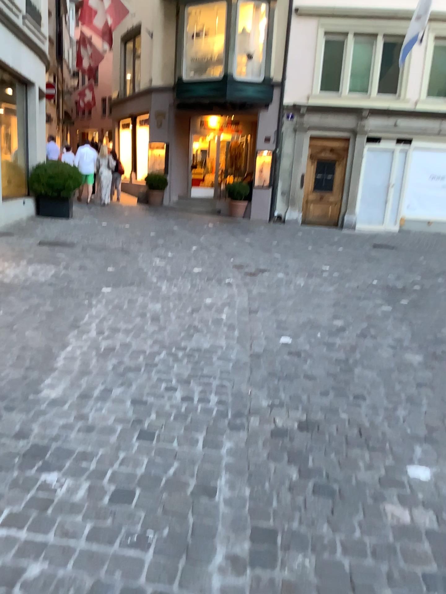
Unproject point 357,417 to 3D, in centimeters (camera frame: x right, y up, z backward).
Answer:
(72, -67, -260)

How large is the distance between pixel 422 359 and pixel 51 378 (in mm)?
2464

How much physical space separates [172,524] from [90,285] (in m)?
3.34

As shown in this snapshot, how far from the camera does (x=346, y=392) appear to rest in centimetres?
289

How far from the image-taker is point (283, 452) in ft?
7.34

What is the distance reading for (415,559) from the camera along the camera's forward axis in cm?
166

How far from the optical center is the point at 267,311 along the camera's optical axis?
4398 millimetres

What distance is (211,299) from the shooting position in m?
4.64

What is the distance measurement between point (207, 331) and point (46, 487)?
2.04m

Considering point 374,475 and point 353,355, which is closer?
point 374,475

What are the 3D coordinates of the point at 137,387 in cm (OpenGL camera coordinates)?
(-48, -55, -277)

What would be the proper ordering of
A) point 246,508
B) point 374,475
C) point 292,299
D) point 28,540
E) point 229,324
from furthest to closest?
point 292,299, point 229,324, point 374,475, point 246,508, point 28,540

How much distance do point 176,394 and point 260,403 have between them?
1.52 ft

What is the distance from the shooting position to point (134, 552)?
63.1 inches

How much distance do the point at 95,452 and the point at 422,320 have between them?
10.6 ft

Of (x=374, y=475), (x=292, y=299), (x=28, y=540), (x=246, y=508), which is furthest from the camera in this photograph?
(x=292, y=299)

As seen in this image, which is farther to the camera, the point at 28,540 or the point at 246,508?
the point at 246,508

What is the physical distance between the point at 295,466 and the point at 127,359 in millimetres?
1401

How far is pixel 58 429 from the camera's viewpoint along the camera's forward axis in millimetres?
2281

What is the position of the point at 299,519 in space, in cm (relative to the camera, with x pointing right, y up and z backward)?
(28, -84, -180)

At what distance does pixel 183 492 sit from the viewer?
1.91 metres

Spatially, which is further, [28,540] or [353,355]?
[353,355]

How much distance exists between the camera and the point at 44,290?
447 centimetres
